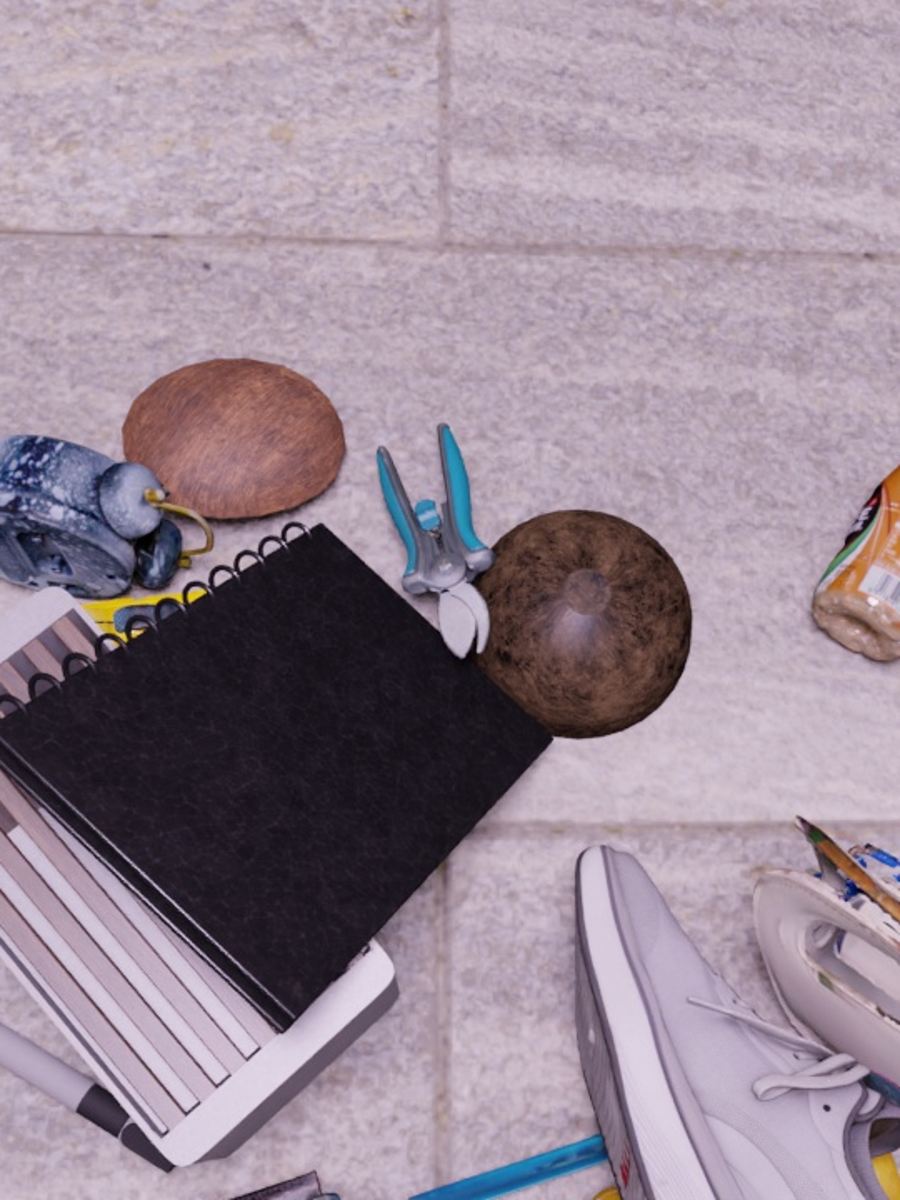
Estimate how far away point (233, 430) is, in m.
0.778
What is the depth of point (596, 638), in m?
0.747
